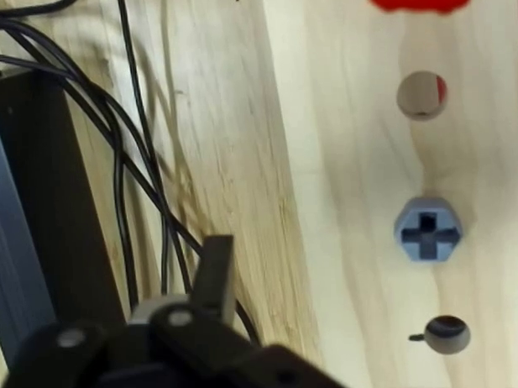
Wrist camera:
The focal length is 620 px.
If I drag the adapter near (34, 205) straight away from the grey bolt near (427, 230), which way does it move in the image, right or left? Left.
Suppose the picture is shown in a mirror. Does the adapter near (34, 205) then appear on the right? Yes.
To approach the wooden board near (349, 159), should a gripper at the image's centre head left or right in the picture? Right.
If you cut the picture in two and binned the half with the part of the wooden board near (349, 159), which half, left or right, did you bin? Right.
In a depth visualization where nearer surfaces are drawn brighter, which would appear darker, the adapter near (34, 205) or the grey bolt near (427, 230)? The adapter.
